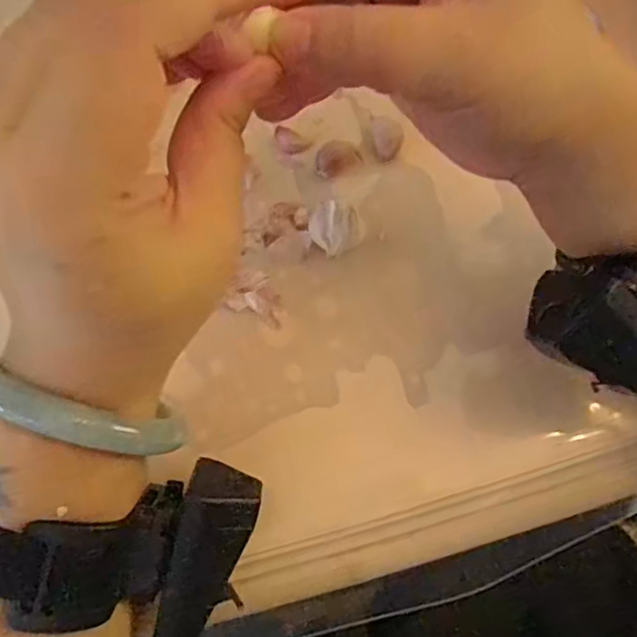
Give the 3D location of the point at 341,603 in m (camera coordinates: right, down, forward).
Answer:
(0.018, 0.217, 0.444)

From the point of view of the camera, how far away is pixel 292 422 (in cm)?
27.6

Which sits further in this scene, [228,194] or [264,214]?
[264,214]

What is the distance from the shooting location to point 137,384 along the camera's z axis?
0.191m

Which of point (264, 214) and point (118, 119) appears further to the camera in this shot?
point (264, 214)

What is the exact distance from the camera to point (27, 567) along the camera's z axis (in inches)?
7.31

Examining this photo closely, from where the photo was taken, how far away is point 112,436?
0.189m

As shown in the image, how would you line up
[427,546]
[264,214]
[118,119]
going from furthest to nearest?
1. [264,214]
2. [427,546]
3. [118,119]

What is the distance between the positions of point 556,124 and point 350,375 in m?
0.144

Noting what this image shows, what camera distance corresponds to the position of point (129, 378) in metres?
0.187

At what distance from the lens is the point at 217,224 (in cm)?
18.0

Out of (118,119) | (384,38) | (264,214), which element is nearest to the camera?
(118,119)

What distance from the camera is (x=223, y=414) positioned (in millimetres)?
278

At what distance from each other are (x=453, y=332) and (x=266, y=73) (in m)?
0.159

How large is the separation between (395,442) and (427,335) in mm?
55

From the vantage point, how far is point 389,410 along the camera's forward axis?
10.93 inches

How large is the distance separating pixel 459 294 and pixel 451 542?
118mm

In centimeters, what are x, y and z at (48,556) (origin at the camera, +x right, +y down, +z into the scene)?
(-8.7, 7.7, 18.9)

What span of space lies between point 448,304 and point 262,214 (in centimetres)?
10.7

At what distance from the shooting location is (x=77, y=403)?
18.1cm

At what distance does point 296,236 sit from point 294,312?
0.042 metres

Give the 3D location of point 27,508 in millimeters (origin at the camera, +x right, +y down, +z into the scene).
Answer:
(-91, 59, 181)
